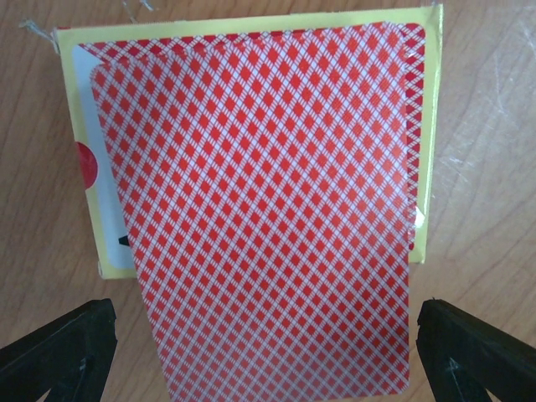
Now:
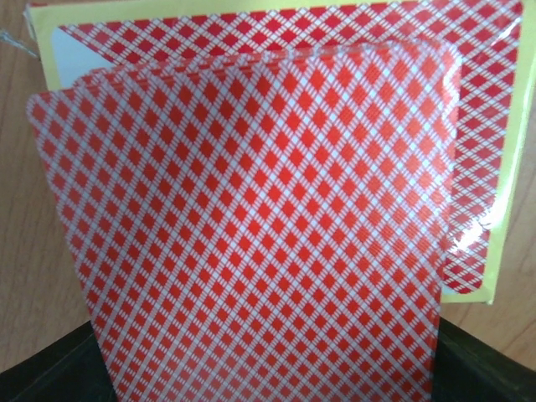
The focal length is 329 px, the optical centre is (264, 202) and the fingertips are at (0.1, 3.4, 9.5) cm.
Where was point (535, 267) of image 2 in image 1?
[457, 255]
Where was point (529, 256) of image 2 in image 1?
[453, 245]
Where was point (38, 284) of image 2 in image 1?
[32, 244]
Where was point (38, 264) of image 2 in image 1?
[35, 223]
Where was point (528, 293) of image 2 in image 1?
[453, 276]
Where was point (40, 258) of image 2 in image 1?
[37, 220]
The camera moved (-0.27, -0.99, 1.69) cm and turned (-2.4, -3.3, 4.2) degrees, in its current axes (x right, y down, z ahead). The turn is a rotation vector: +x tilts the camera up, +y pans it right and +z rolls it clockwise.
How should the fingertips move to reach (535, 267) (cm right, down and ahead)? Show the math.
In image 1: (457, 255)
Lens distortion: small
Without the rotation = (457, 255) rotated by (2.4, 3.3, -4.2) degrees = (485, 227)
Shift in x = 485 − 535 = -50 px
Pixels from centre = 485 − 264 = 221 px
Depth = (focal length × move right − pixels from centre × move ahead) ÷ shift = (329 × (-0.27) − 221 × 1.69) ÷ (-50) = (-88.83 − 373.49) ÷ (-50) = -462.32 ÷ (-50) = 9.2 cm
Right of the camera = (x − centre x) × depth ÷ focal length = (535 − 264) × 9.2 ÷ 329 = 7.6 cm
Down from the camera = (y − centre y) × depth ÷ focal length = (267 − 202) × 9.2 ÷ 329 = 1.8 cm
From the fingertips = (right, down, depth) − fingertips = (7.6, 1.8, 9.2) − (0.1, 3.4, 9.5) = (7.5, -1.6, -0.3) cm
Between the fingers? no
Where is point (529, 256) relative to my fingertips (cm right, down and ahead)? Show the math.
In image 1: (453, 245)
Lens distortion: small
Without the rotation = (453, 245) rotated by (2.4, 3.3, -4.2) degrees = (481, 217)
Shift in x = 481 − 529 = -48 px
Pixels from centre = 481 − 264 = 217 px
Depth = (focal length × move right − pixels from centre × move ahead) ÷ shift = (329 × (-0.27) − 217 × 1.69) ÷ (-48) = (-88.83 − 366.73) ÷ (-48) = -455.56 ÷ (-48) = 9.5 cm
Right of the camera ≈ 7.8 cm
Down from the camera ≈ 1.6 cm
From the fingertips = (right, down, depth) − fingertips = (7.8, 1.6, 9.5) − (0.1, 3.4, 9.5) = (7.7, -1.8, 0.0) cm
Between the fingers? no
